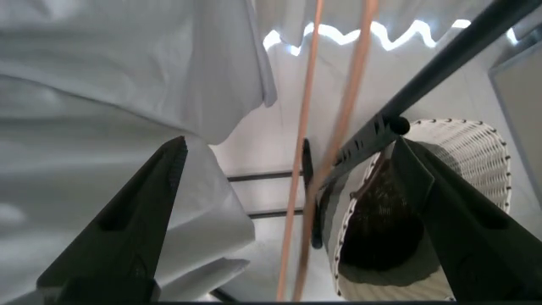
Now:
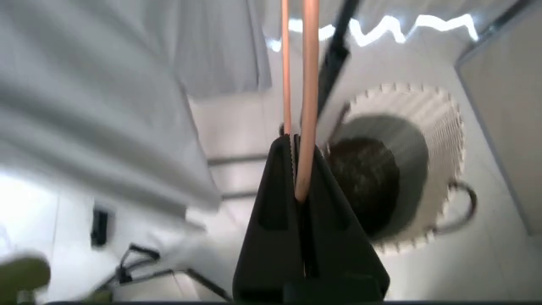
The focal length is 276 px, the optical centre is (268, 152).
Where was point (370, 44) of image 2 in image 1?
[397, 48]
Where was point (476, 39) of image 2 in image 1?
[515, 43]
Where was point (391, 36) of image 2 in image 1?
[420, 39]
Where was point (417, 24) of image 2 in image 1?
[451, 28]
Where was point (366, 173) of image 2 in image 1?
[391, 193]
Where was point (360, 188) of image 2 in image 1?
[384, 209]
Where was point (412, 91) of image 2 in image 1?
[452, 121]
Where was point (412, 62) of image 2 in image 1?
hidden
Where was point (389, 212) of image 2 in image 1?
[417, 240]
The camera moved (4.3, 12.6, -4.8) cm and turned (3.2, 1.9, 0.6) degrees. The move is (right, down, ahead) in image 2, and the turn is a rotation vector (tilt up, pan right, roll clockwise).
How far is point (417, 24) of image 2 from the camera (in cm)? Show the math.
Match in image 1: (451, 28)
Lens distortion: small
Corrected for the turn = (451, 28) rotated by (-3.2, -1.9, -0.6) degrees = (433, 47)
Disparity in y = 47 - 24 = 23 px
Pixels from centre = 47 - 152 = -105 px
Depth = (focal length * move down - pixels from centre * move ahead) / disparity = (276 * 12.6 - (-105) * (-4.8)) / 23 = (3477.6 - 504) / 23 = 2973.6 / 23 = 129.3 cm
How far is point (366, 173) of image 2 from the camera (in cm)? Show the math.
Match in image 1: (391, 193)
Lens distortion: small
Corrected for the turn = (391, 193) rotated by (-3.2, -1.9, -0.6) degrees = (382, 207)
Disparity in y = 207 - 173 = 34 px
Pixels from centre = 207 - 152 = 55 px
Depth = (focal length * move down - pixels from centre * move ahead) / disparity = (276 * 12.6 - 55 * (-4.8)) / 34 = (3477.6 - (-264)) / 34 = 3741.6 / 34 = 110.0 cm
